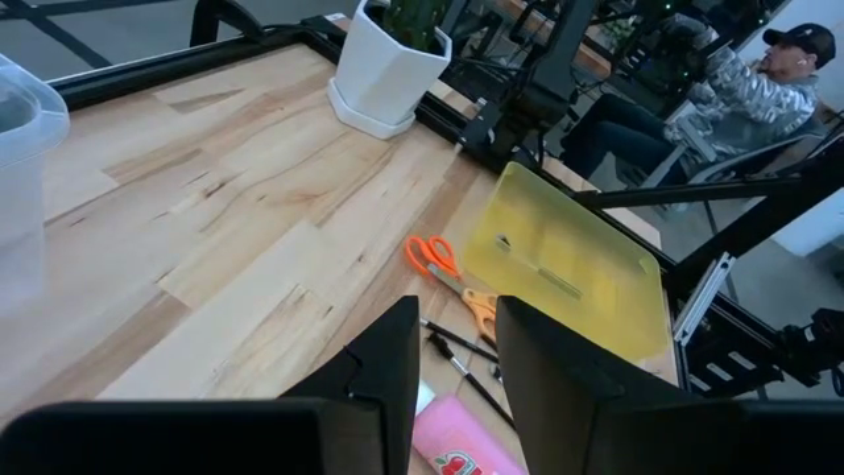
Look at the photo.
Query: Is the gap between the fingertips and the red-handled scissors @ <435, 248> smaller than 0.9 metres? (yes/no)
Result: Yes
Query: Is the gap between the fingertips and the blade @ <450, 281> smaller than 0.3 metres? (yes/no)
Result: No
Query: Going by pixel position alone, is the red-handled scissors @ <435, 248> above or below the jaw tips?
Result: Above
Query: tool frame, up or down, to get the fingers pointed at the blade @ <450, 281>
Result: Down
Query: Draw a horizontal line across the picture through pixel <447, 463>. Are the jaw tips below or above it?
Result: Above
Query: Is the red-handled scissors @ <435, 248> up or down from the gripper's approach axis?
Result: Down
